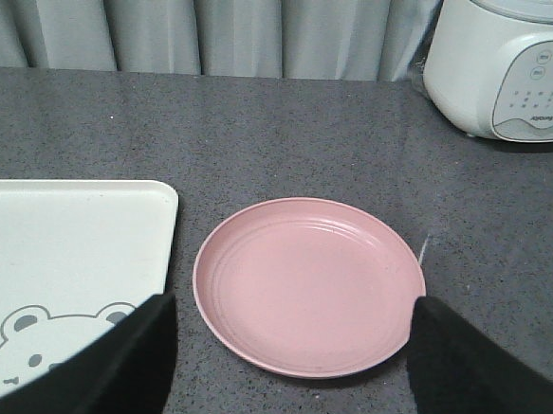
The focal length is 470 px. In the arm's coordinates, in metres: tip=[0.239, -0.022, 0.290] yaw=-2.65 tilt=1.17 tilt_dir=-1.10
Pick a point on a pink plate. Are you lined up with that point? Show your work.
Pink plate: pixel (308, 286)
Spot straight below the gripper: below the image
Error right in the image ≈ 0.026 m
Error up in the image ≈ 0.193 m
Image right, in the arm's axes = (cos(yaw), sin(yaw)) = (cos(-2.65), sin(-2.65)) = (-0.882, -0.472)
Image up, in the arm's axes = (-sin(yaw), cos(yaw)) = (0.472, -0.882)
Move = error right * image right + error up * image up = 0.026 * (-0.882, -0.472) + 0.193 * (0.472, -0.882) = (0.068, -0.182) m
New position = tip + move = (0.239, -0.022) + (0.068, -0.182) = (0.307, -0.204) m
Distance to move = sqrt(0.068^2 + (-0.182)^2) = 0.194 m
Lined up (within 0.02 m)? 0.194 >= 0.02, so no
